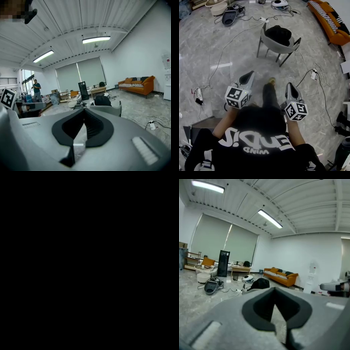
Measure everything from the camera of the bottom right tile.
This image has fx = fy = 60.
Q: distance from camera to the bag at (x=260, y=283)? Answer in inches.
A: Its depth is about 23.1 in.
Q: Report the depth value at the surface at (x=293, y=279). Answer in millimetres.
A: Roughly 2274 mm from the viewpoint.
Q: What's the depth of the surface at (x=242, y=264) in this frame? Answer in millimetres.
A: Close to 3324 mm.
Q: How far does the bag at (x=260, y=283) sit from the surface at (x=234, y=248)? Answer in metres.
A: roughly 2.959 m
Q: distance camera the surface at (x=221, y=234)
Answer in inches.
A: I'd say 92.6 in.
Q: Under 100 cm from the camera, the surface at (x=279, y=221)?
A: no
